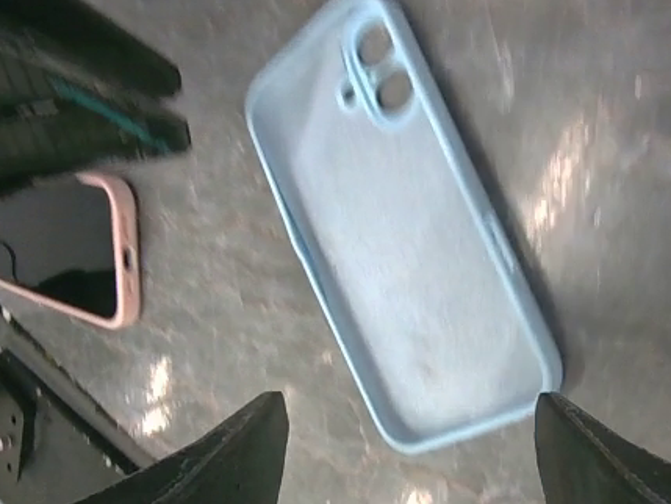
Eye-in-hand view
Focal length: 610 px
| length estimate for the light blue case at (402, 248) | 6 inches |
| larger camera distance the light blue case at (402, 248) or the phone at (55, 241) | The phone |
